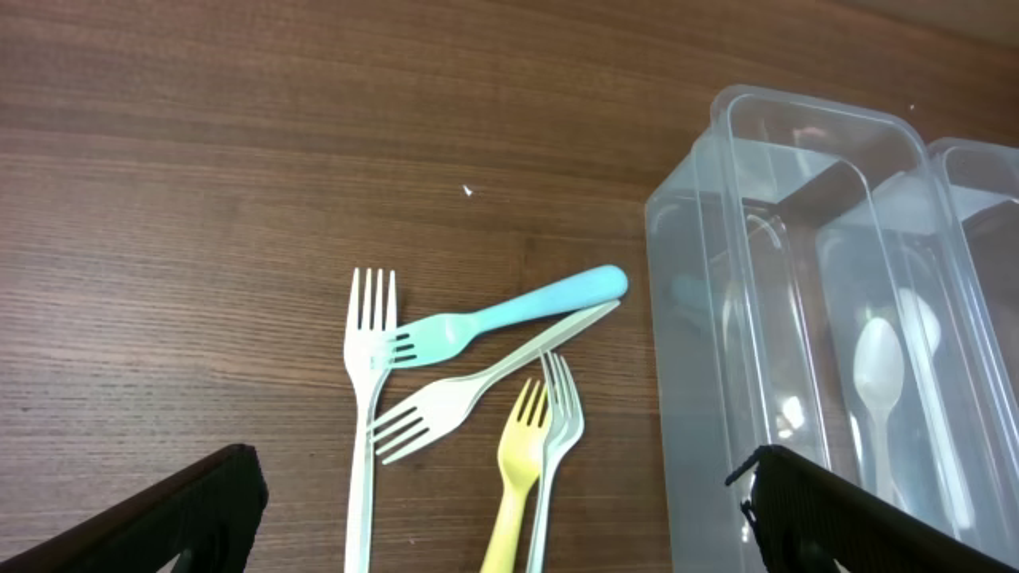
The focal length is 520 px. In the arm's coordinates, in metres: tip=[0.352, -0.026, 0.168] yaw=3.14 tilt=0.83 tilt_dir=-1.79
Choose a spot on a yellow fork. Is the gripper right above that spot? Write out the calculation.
Yellow fork: pixel (526, 430)
Going straight down, the gripper lands at: (421, 471)
Error right in the picture ≈ 0.054 m
Error up in the picture ≈ 0.022 m
Picture right, in the arm's axes = (cos(yaw), sin(yaw)) = (cos(3.14), sin(3.14)) = (-1.000, 0.002)
Picture up, in the arm's axes = (-sin(yaw), cos(yaw)) = (-0.002, -1.000)
Move = error right × picture right + error up × picture up = 0.054 × (-1.000, 0.002) + 0.022 × (-0.002, -1.000) = (-0.054, -0.022) m
Target = tip + move = (0.352, -0.026) + (-0.054, -0.022) = (0.298, -0.048) m
Length of the move = √((-0.054)² + (-0.022)²) = 0.058 m
Lined up (within 0.02 m)? 0.058 ≥ 0.02, so no
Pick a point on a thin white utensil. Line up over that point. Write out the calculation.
Thin white utensil: pixel (425, 416)
Going straight down, the gripper lands at: (421, 471)
Error right in the picture ≈ 0.000 m
Error up in the picture ≈ 0.028 m
Picture right, in the arm's axes = (cos(yaw), sin(yaw)) = (cos(3.14), sin(3.14)) = (-1.000, 0.002)
Picture up, in the arm's axes = (-sin(yaw), cos(yaw)) = (-0.002, -1.000)
Move = error right × picture right + error up × picture up = 0.000 × (-1.000, 0.002) + 0.028 × (-0.002, -1.000) = (0.000, -0.028) m
Target = tip + move = (0.352, -0.026) + (0.000, -0.028) = (0.352, -0.054) m
Length of the move = √(0.000² + (-0.028)²) = 0.028 m
Lined up already (within 0.02 m)? 0.028 ≥ 0.02, so no
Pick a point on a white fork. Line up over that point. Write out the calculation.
White fork: pixel (362, 339)
Going straight down, the gripper lands at: (421, 471)
Error right in the picture ≈ -0.035 m
Error up in the picture ≈ 0.066 m
Picture right, in the arm's axes = (cos(yaw), sin(yaw)) = (cos(3.14), sin(3.14)) = (-1.000, 0.002)
Picture up, in the arm's axes = (-sin(yaw), cos(yaw)) = (-0.002, -1.000)
Move = error right × picture right + error up × picture up = -0.035 × (-1.000, 0.002) + 0.066 × (-0.002, -1.000) = (0.035, -0.066) m
Target = tip + move = (0.352, -0.026) + (0.035, -0.066) = (0.387, -0.092) m
Length of the move = √(0.035² + (-0.066)²) = 0.075 m
Lined up already (within 0.02 m)? 0.075 ≥ 0.02, so no
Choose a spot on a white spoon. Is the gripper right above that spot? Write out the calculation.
White spoon: pixel (879, 371)
Going straight down, the gripper lands at: (421, 471)
Error right in the picture ≈ 0.272 m
Error up in the picture ≈ 0.059 m
Picture right, in the arm's axes = (cos(yaw), sin(yaw)) = (cos(3.14), sin(3.14)) = (-1.000, 0.002)
Picture up, in the arm's axes = (-sin(yaw), cos(yaw)) = (-0.002, -1.000)
Move = error right × picture right + error up × picture up = 0.272 × (-1.000, 0.002) + 0.059 × (-0.002, -1.000) = (-0.272, -0.058) m
Target = tip + move = (0.352, -0.026) + (-0.272, -0.058) = (0.080, -0.084) m
Length of the move = √((-0.272)² + (-0.058)²) = 0.278 m
Lined up (within 0.02 m)? 0.278 ≥ 0.02, so no
